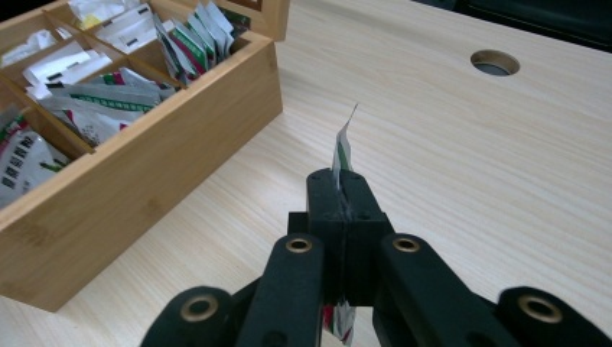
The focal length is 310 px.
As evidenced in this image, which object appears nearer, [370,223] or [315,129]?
[370,223]

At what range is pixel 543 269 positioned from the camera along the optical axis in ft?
0.663

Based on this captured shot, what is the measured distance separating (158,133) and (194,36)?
0.087 metres

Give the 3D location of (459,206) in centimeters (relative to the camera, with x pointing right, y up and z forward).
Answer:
(11.5, -2.5, 23.3)

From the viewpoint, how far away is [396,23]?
0.399 meters

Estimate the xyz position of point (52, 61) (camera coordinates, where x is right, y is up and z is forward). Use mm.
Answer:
(-210, 93, 259)

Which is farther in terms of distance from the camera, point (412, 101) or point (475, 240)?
point (412, 101)

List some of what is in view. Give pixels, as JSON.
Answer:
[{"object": "tea packet", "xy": [342, 149]}]

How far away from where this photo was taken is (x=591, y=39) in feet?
2.465

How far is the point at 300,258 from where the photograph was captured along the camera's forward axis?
0.219 feet

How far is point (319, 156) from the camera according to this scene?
0.879ft

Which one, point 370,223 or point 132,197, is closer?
point 370,223

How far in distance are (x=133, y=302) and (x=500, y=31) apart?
0.468 meters

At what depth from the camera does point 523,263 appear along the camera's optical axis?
8.06 inches

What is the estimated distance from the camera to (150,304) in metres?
0.198

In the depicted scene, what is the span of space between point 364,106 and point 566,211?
0.591 ft

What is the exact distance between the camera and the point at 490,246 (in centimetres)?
21.3

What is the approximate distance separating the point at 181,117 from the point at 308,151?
10.8 cm
